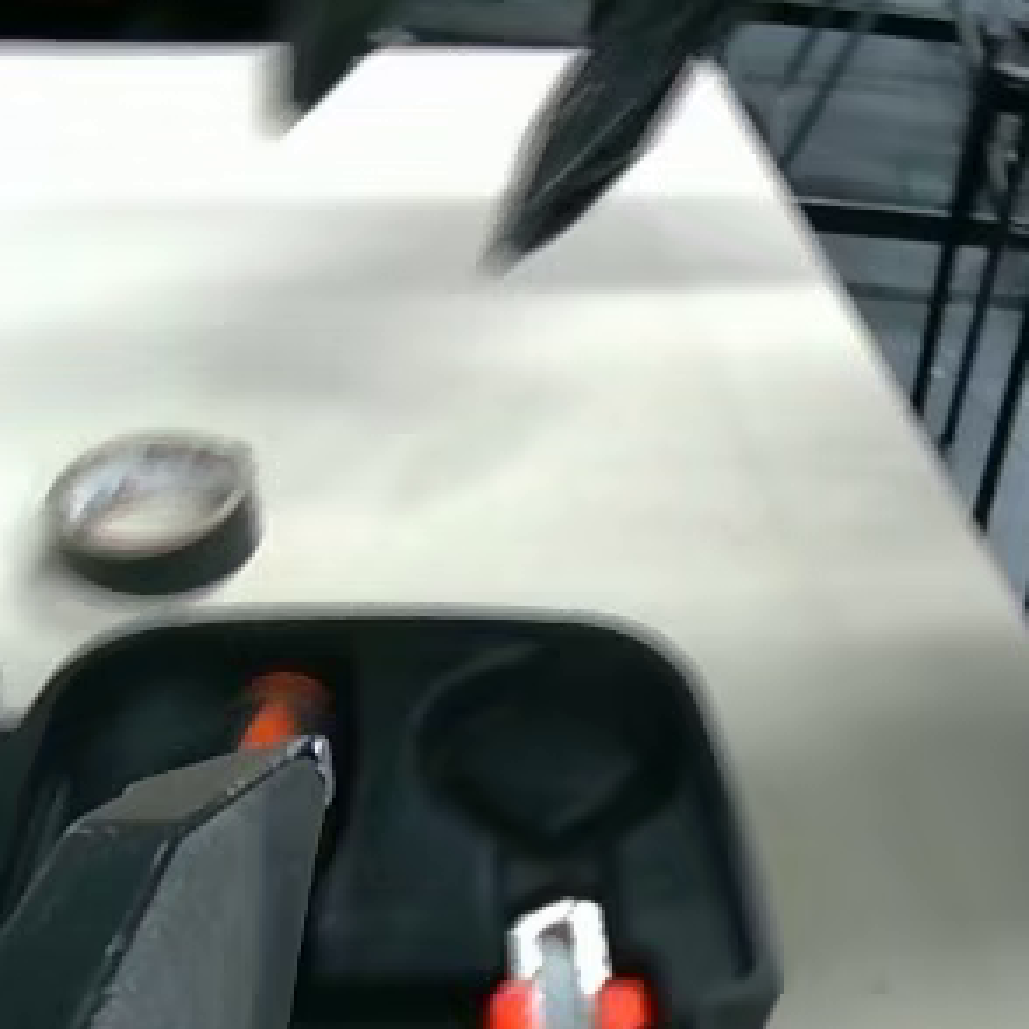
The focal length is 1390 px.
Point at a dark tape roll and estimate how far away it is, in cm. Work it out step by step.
Position in the image: (155, 512)
Endpoints: (47, 514), (257, 514)
Span in the image = 257 - 47 = 210 px
True span ≈ 5.3 cm
Depth = focal length × true span / span in the image = 1390 × 5.3 / 210 = 35.1 cm
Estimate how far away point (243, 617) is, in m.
0.297
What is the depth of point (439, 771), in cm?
27.6
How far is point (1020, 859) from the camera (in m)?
0.294
